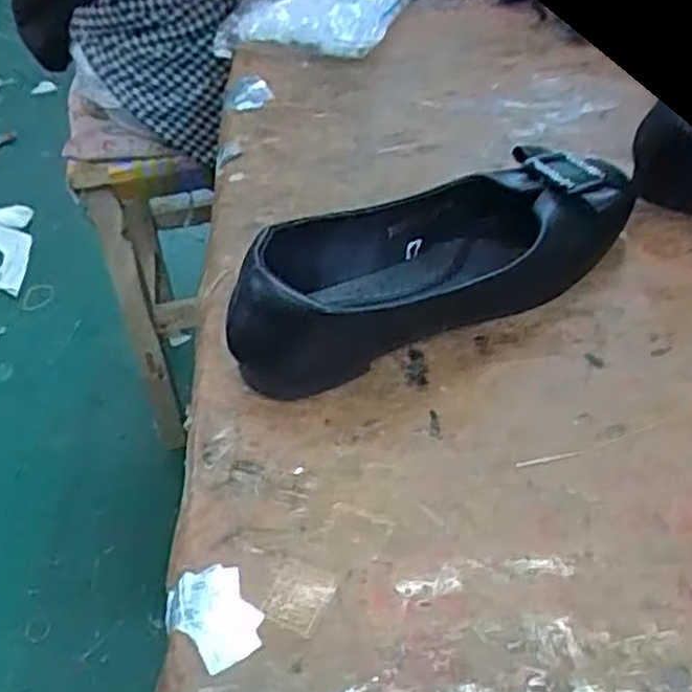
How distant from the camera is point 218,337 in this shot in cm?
40.5

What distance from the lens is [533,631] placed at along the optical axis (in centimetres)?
28.0

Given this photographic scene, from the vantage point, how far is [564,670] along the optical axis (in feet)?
0.889

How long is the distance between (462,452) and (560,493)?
0.045 meters

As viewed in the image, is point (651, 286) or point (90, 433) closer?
point (651, 286)

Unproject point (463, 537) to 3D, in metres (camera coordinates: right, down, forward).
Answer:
(0.045, 0.074, 0.309)

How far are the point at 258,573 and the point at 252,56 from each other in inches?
17.85

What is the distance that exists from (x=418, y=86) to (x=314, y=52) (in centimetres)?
8.9

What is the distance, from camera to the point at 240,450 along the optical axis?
35.2cm

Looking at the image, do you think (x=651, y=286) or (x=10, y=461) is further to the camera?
(x=10, y=461)

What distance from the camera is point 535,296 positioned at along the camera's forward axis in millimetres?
400

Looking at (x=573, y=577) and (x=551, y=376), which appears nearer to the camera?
(x=573, y=577)

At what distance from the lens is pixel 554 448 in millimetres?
338

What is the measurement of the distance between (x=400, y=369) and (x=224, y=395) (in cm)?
8.4

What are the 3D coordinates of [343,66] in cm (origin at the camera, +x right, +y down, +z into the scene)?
(-0.2, -21.1, 60.7)

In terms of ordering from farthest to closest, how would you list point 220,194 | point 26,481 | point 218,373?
point 26,481 > point 220,194 > point 218,373

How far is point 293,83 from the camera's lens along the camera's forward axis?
24.03 inches

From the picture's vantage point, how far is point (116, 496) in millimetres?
1222

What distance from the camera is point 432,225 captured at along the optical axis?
418 millimetres

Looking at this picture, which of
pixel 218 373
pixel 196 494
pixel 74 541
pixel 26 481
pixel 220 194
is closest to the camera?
pixel 196 494

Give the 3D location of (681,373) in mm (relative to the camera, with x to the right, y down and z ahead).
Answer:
(150, 12, 357)

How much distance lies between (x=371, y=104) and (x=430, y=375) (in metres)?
0.274

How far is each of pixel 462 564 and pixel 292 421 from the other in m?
0.103
